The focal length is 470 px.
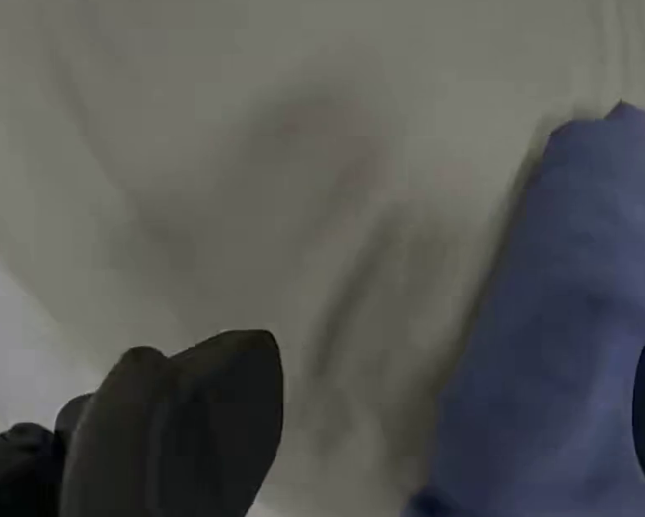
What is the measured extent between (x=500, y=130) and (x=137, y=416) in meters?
0.208

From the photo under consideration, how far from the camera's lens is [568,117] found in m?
0.224

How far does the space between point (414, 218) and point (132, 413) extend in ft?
0.513

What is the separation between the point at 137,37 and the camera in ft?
0.651

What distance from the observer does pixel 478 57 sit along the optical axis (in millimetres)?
224

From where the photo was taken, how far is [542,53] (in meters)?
0.231

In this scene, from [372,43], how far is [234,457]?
19.3 cm

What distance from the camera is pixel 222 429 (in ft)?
0.310

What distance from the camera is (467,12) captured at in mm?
228

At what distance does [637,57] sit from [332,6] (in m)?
0.208

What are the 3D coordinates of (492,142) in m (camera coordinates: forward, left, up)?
(0.219, -0.084, 0.057)

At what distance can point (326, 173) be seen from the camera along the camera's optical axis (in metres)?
0.206

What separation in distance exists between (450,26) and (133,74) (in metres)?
0.164

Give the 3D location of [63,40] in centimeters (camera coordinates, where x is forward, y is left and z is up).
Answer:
(19.2, 12.9, 9.0)

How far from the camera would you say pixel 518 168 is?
0.715ft

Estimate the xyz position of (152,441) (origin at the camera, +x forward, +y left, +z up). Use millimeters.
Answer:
(75, 29, -31)

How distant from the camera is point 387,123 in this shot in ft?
0.699
